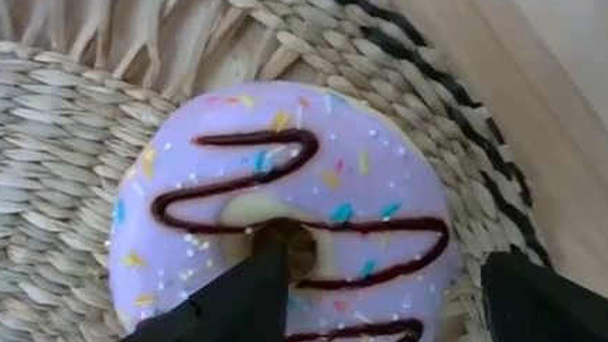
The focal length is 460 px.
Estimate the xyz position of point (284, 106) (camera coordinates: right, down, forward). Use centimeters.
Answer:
(-0.4, -1.4, 10.0)

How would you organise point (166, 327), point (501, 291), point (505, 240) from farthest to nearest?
1. point (505, 240)
2. point (501, 291)
3. point (166, 327)

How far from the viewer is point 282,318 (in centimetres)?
9.5

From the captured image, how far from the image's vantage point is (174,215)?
10.3 cm

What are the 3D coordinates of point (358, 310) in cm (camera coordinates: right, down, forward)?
(1.2, 3.1, 9.9)

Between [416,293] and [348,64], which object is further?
[348,64]

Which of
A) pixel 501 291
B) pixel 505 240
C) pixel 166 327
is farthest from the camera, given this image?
pixel 505 240

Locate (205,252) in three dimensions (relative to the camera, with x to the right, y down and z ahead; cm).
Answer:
(-2.1, 1.8, 10.3)

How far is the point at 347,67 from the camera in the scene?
127mm

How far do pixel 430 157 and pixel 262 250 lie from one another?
0.179 feet

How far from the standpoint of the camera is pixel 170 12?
0.134 metres

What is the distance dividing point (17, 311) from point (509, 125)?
0.504 feet

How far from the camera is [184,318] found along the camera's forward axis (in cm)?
6.9

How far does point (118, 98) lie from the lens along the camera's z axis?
137 millimetres

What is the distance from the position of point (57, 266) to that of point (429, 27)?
12.8cm

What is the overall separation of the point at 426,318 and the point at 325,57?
0.073 meters

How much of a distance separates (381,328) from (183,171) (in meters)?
0.055

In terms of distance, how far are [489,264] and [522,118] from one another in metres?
0.050

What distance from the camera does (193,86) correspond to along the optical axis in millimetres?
134

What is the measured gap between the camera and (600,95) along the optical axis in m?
0.122

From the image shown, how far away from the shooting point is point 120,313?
4.28 inches

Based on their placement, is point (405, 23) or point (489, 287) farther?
point (405, 23)
